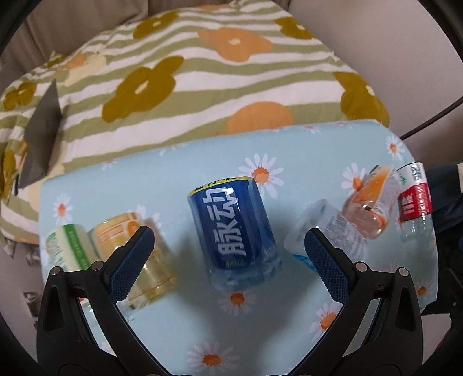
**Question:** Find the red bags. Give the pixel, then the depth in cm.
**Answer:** I don't see the red bags anywhere in the frame.

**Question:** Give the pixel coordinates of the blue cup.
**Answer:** <234, 228>

